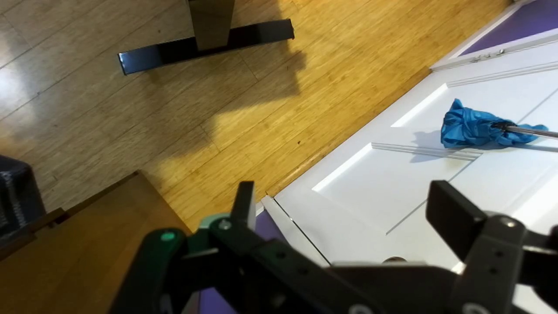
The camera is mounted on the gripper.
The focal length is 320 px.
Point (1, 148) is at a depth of one hundred twelve centimetres.
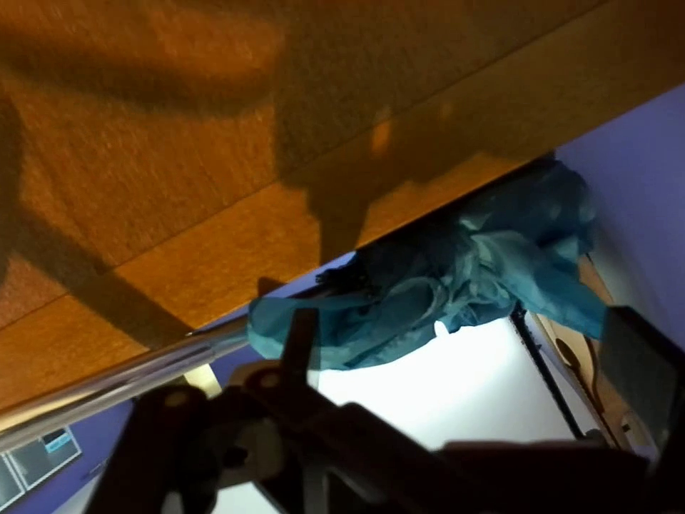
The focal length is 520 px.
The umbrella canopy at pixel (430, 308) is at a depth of twenty centimetres.
